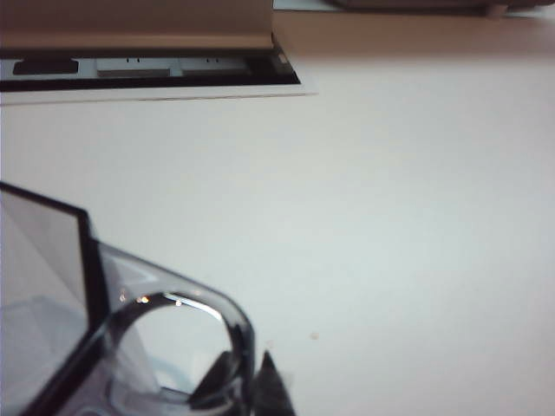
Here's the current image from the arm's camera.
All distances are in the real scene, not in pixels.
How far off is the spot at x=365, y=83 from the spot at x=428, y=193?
5 inches.

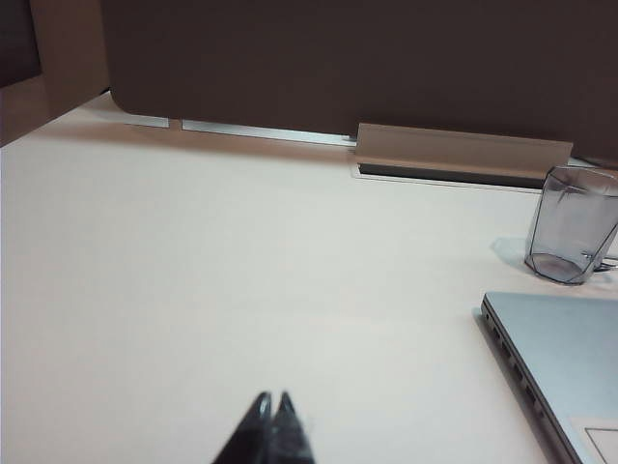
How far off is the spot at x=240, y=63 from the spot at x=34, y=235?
17 inches.

